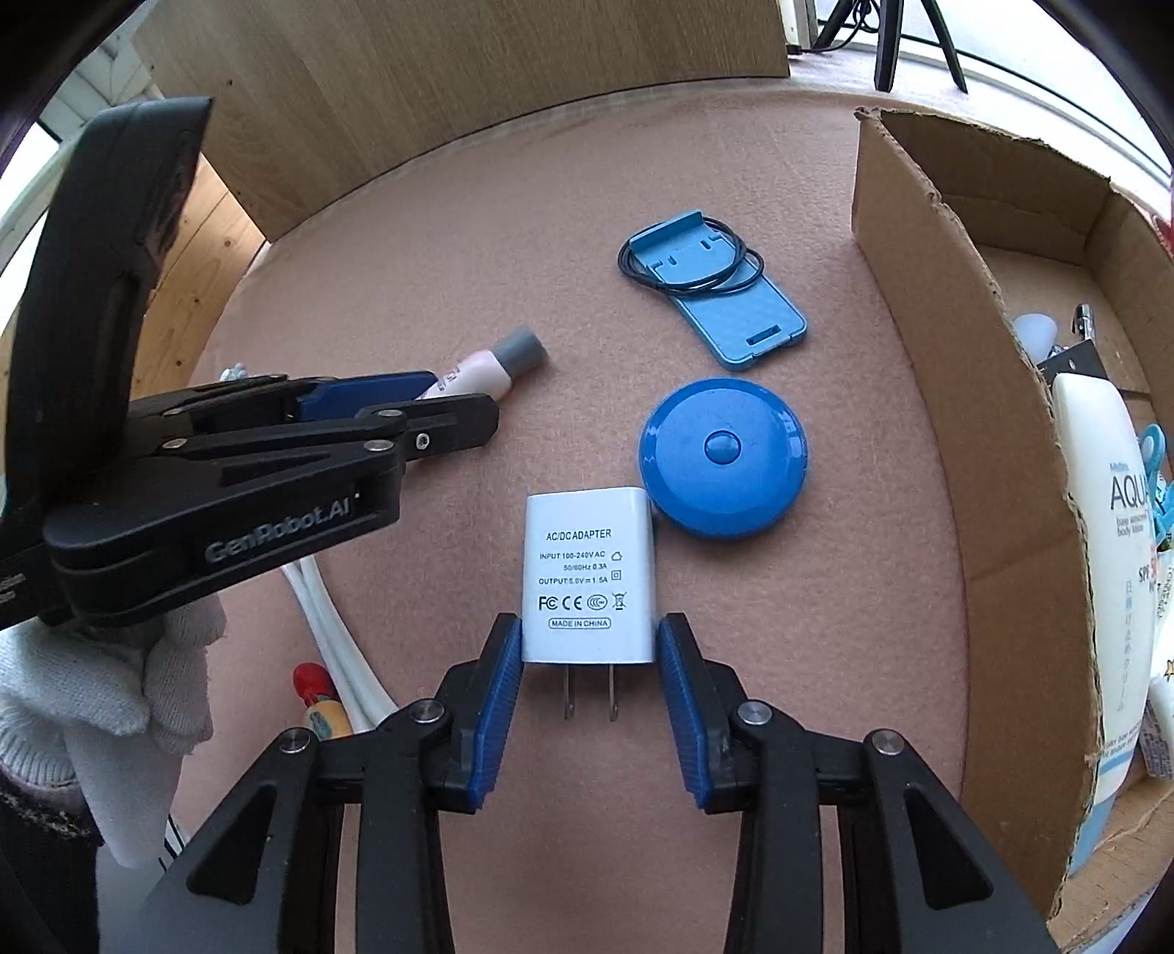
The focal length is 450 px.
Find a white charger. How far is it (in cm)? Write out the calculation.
Position in the image: (588, 577)
Opposite edges: (523, 603), (654, 603)
Apparent size = 654 - 523 = 131 px
Actual size: about 3.4 cm
Depth = focal length * actual size / apparent size = 450 * 3.4 / 131 = 11.7 cm
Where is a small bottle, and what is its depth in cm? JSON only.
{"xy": [491, 372], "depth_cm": 14.8}
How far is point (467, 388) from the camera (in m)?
0.148
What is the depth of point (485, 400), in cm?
14.3
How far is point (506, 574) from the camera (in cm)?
13.8
